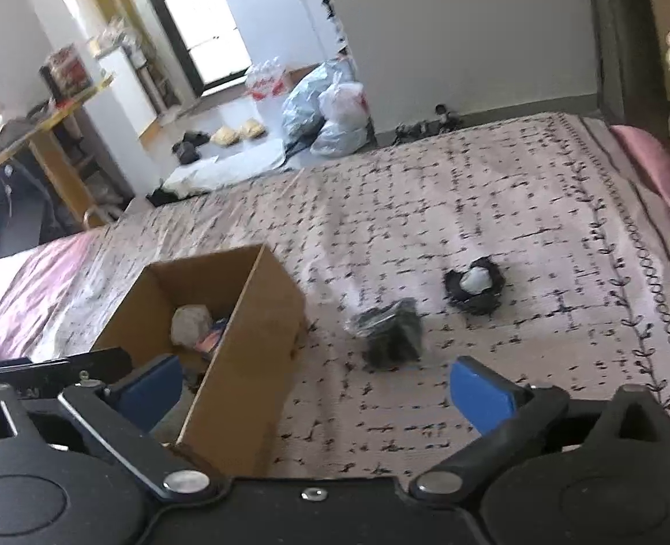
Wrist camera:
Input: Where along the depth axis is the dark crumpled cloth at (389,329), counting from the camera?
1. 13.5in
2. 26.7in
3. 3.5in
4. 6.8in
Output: 1.
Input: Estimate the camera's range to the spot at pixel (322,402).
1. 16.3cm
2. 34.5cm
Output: 2.
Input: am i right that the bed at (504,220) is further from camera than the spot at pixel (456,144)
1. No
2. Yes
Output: 1.
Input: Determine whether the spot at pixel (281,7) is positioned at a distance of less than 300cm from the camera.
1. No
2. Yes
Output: 2.
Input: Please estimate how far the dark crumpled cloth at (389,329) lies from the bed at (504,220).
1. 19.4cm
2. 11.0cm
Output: 1.
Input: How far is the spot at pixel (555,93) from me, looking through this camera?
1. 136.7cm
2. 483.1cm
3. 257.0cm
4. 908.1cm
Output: 1.
